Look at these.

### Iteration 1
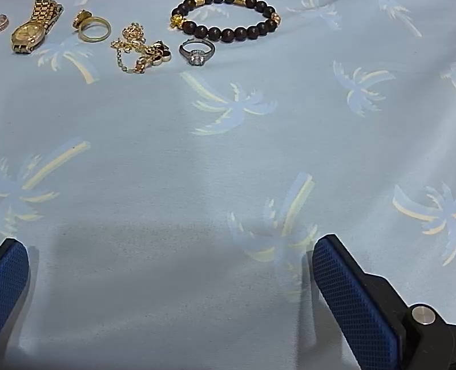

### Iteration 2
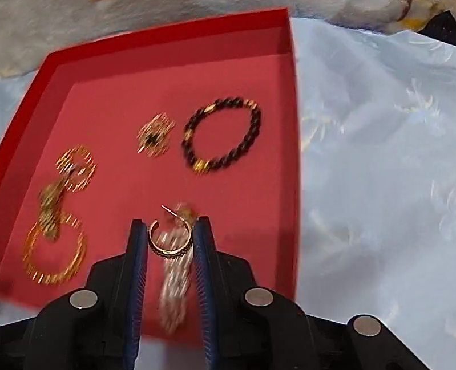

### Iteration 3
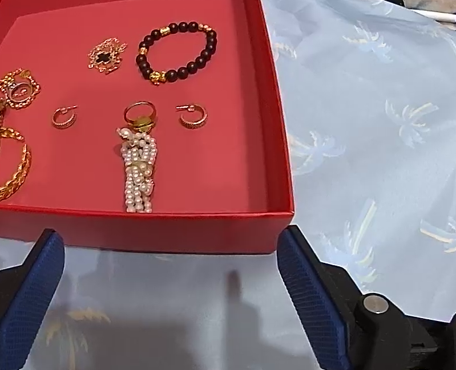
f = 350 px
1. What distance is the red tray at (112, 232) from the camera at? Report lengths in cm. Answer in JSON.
{"answer_cm": 15.6}
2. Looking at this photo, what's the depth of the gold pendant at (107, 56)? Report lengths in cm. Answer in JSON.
{"answer_cm": 25.0}
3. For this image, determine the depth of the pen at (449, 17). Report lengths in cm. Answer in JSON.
{"answer_cm": 32.9}
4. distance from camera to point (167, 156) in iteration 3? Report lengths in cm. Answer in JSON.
{"answer_cm": 21.0}
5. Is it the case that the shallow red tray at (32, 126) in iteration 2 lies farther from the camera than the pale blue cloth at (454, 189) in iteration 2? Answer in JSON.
{"answer": true}
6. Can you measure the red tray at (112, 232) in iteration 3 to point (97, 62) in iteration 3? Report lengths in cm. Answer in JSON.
{"answer_cm": 15.5}
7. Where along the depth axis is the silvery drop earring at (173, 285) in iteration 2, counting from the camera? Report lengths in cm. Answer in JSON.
{"answer_cm": 20.7}
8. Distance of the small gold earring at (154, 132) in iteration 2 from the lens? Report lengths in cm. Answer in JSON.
{"answer_cm": 28.7}
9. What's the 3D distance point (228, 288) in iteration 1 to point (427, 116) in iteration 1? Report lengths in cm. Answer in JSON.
{"answer_cm": 15.3}
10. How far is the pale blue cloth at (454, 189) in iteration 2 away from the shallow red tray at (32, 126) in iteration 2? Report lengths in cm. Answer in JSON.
{"answer_cm": 35.8}
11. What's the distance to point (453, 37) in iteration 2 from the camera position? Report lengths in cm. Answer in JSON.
{"answer_cm": 28.3}
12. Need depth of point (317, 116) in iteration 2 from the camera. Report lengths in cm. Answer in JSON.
{"answer_cm": 26.6}
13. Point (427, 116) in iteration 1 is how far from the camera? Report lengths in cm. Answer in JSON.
{"answer_cm": 18.4}
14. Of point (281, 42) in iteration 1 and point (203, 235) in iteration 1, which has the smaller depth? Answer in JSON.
{"answer": "point (203, 235) in iteration 1"}
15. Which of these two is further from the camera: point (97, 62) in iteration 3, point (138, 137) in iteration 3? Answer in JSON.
{"answer": "point (97, 62) in iteration 3"}
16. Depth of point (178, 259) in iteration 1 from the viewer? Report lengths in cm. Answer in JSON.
{"answer_cm": 12.5}
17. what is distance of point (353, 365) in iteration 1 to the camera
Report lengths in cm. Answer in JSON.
{"answer_cm": 11.1}
